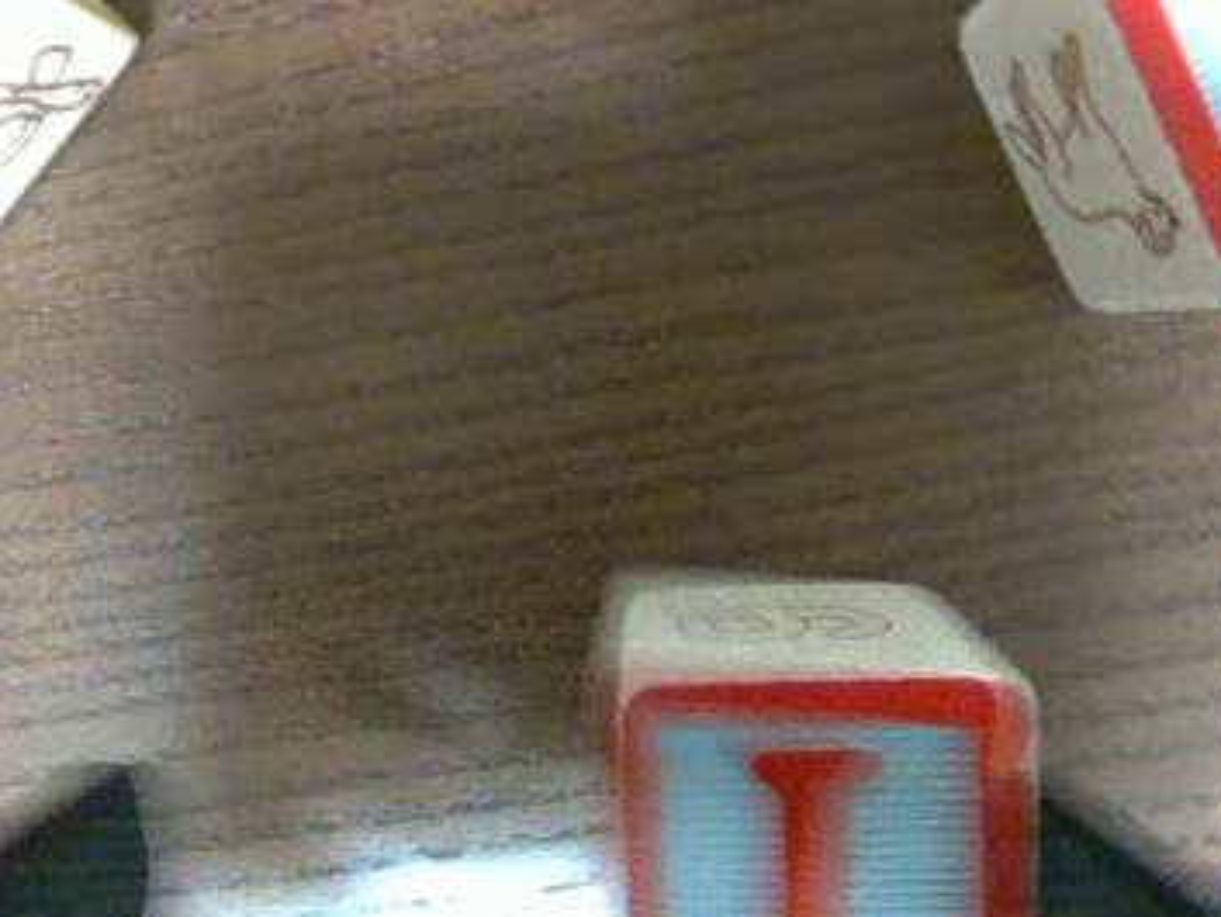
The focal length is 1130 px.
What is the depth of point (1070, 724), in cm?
10.9
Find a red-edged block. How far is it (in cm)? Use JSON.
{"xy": [821, 711], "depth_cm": 7.9}
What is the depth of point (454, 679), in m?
0.11
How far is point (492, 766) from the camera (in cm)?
11.4
